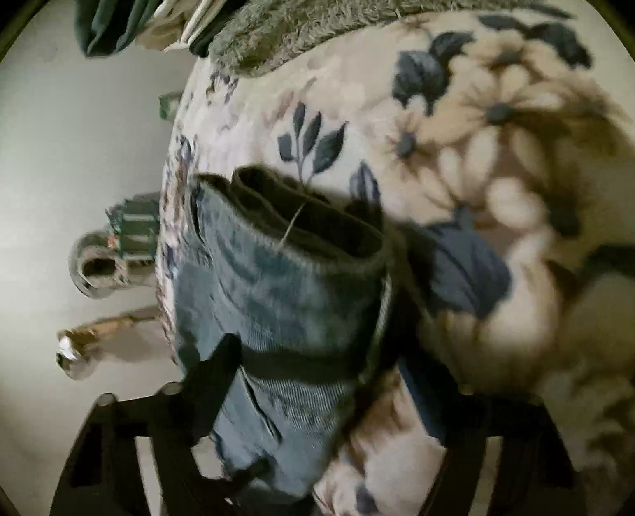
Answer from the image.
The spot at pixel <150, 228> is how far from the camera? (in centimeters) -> around 125cm
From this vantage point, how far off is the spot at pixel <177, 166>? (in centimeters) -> around 46cm
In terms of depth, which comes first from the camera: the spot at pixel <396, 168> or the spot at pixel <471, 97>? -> the spot at pixel <471, 97>
